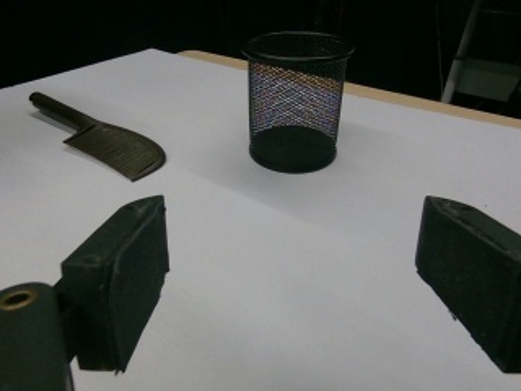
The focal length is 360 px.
**If my eyes are on the cup and I'm where the camera is, should I glance left or right to spot the handle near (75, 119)?**
left

**Suppose the cup and the comb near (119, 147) trade spots. Would the cup then be the one farther right in the image?**
no

**With the gripper at the image centre, which of its sides is less likely to bump the comb, left or right?**
right

**If arms enter from the left and right edges of the photo and the nearer arm always does the grasp, should the left arm take the handle?**
yes

